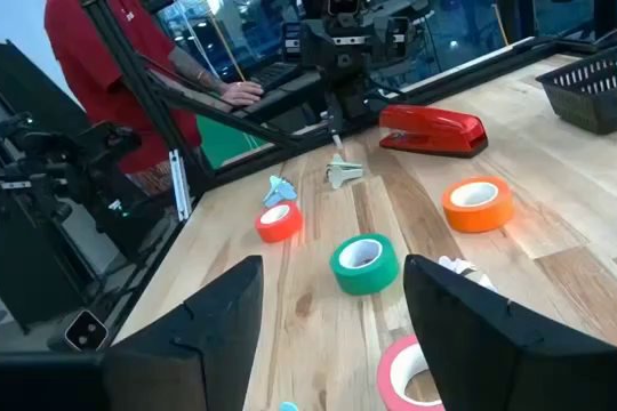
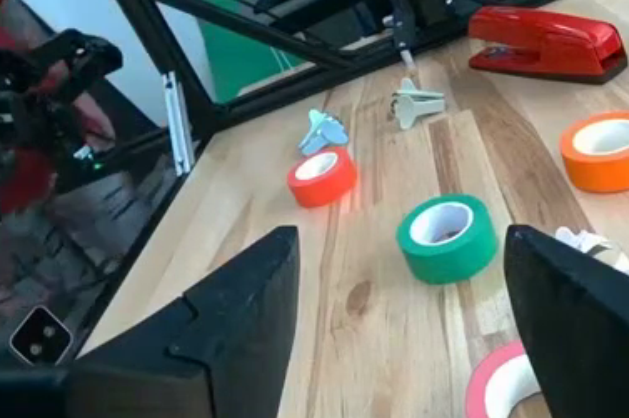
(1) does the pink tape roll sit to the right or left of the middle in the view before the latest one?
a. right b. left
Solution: a.
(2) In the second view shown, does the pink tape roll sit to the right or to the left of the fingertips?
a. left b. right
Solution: b.
